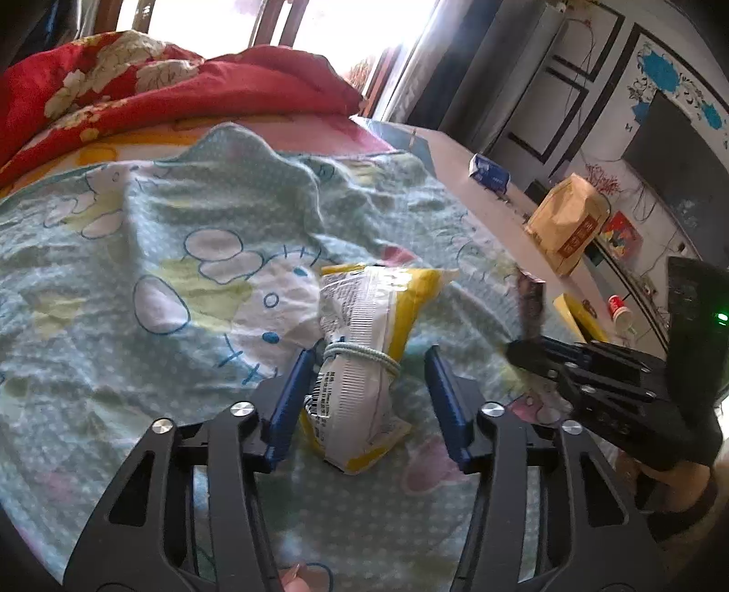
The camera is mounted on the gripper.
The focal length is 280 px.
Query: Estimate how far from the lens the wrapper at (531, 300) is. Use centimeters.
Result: It's roughly 15.5 centimeters from the lens.
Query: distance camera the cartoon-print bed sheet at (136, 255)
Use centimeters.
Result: It's 10.8 centimeters away.
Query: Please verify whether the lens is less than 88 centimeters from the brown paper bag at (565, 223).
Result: Yes.
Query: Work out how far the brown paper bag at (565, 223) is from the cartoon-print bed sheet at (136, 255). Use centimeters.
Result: That's roughly 83.2 centimeters.
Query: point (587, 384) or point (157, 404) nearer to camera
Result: Going with point (157, 404).
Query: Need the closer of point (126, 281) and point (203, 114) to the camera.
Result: Point (126, 281) sits closer.
